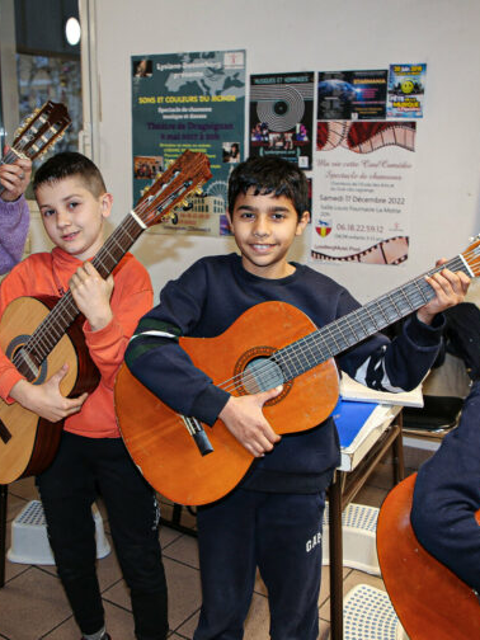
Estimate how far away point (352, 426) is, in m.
2.105
